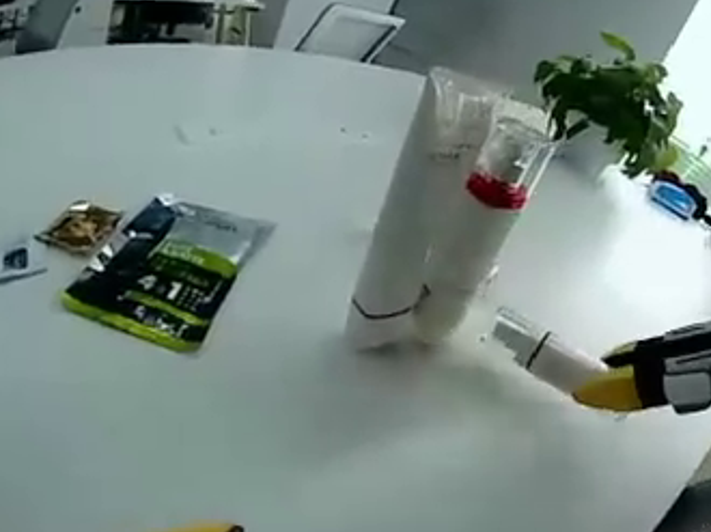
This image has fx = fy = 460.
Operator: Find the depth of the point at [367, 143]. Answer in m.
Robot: 0.651 m.
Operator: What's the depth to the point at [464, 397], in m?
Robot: 0.296 m.
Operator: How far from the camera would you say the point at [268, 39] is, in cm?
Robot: 266.3 cm.
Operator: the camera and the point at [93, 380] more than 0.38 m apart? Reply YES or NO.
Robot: NO.
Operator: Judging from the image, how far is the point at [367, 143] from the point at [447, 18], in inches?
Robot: 121.0 in.
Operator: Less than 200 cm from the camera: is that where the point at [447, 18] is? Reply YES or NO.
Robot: NO.
